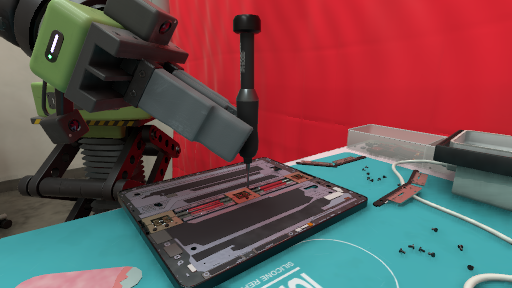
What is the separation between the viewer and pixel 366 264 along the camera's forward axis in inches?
6.02

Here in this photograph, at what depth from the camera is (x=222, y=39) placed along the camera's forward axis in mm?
1009

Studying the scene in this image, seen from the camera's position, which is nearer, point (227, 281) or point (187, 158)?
point (227, 281)

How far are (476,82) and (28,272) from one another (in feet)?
1.946

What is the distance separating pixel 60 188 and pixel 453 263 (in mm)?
739

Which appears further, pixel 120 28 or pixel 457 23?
pixel 457 23

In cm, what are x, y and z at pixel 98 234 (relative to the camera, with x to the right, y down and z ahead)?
(-10.0, 5.8, 17.6)

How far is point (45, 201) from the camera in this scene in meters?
1.820

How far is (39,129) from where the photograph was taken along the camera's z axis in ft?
6.553

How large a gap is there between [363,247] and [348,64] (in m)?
0.530

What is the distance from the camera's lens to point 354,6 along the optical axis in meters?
0.588

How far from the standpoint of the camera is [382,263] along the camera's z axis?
0.154m

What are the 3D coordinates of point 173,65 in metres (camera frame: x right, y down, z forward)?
(-0.063, -0.060, 0.211)

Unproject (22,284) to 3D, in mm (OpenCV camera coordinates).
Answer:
(-113, 68, 134)

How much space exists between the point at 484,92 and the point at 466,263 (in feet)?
1.343

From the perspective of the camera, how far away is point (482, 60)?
443 mm

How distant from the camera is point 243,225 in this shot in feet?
0.585

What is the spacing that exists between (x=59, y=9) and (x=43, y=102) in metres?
0.120

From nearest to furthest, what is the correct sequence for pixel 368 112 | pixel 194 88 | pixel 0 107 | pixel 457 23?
1. pixel 194 88
2. pixel 457 23
3. pixel 368 112
4. pixel 0 107

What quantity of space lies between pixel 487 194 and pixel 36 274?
0.308 m

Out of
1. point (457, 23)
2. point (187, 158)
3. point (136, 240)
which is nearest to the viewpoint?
point (136, 240)

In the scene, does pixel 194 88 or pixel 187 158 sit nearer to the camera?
pixel 194 88

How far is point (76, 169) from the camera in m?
2.188
